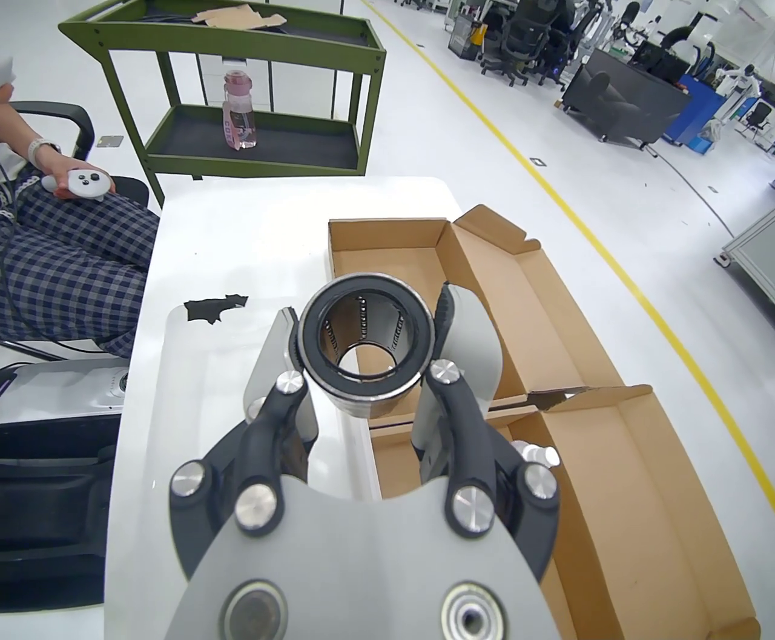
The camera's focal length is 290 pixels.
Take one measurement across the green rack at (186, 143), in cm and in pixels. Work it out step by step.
Real size ≈ 64.9 cm
Edge pixels: (115, 102), (377, 102)
Apparent size = 377 - 115 = 262 px
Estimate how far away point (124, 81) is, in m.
1.92
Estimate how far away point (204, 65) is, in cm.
141.9
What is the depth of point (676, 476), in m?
0.36
